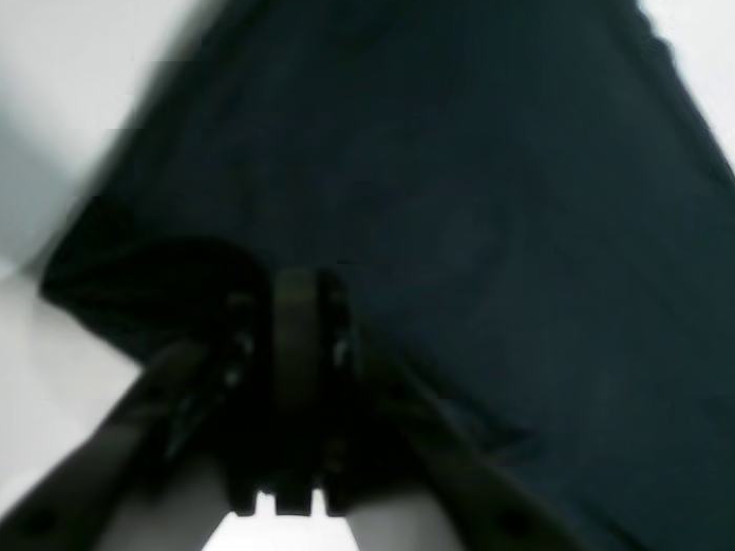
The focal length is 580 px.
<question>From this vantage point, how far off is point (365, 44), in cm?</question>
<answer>around 23.4 cm</answer>
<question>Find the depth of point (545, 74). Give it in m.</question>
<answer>around 0.313 m</answer>
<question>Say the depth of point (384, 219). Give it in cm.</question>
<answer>around 23.7 cm</answer>
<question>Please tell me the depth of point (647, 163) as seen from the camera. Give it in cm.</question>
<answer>around 37.2 cm</answer>
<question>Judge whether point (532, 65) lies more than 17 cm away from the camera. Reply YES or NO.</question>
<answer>YES</answer>
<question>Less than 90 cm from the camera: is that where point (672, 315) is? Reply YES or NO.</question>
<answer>YES</answer>
